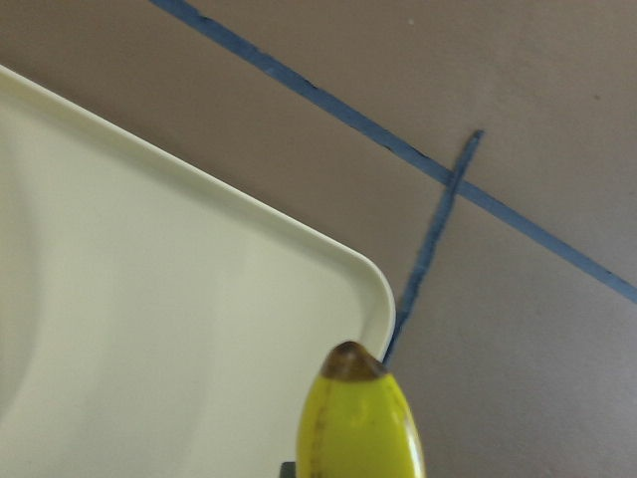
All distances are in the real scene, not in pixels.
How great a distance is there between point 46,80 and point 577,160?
1.044 ft

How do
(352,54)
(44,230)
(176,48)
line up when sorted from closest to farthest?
(44,230)
(176,48)
(352,54)

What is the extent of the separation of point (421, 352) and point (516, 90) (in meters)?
0.18

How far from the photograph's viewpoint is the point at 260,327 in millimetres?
240

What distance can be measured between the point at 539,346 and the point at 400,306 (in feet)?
0.35

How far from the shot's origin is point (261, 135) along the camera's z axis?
0.800ft

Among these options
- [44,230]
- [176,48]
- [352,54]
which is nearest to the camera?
[44,230]

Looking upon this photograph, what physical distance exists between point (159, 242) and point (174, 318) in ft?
0.12

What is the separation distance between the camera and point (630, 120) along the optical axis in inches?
13.01

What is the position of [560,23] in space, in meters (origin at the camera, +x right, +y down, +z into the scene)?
(0.163, -0.147, 0.311)

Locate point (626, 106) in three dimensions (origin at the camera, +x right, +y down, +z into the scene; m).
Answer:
(0.220, -0.097, 0.329)

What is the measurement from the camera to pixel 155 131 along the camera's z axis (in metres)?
0.23

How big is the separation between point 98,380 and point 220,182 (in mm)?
109

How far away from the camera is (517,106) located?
0.30 meters

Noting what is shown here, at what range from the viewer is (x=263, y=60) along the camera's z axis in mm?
245

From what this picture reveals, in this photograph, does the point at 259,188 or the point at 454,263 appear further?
the point at 454,263

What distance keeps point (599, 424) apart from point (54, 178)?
1.198 ft

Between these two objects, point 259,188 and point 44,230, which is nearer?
point 44,230

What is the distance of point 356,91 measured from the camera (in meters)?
0.26

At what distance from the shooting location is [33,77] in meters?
0.21

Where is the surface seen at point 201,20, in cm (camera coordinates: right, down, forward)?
(-6.0, -11.2, 23.5)

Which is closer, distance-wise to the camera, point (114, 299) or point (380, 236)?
point (114, 299)

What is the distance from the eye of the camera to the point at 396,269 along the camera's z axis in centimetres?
26.8
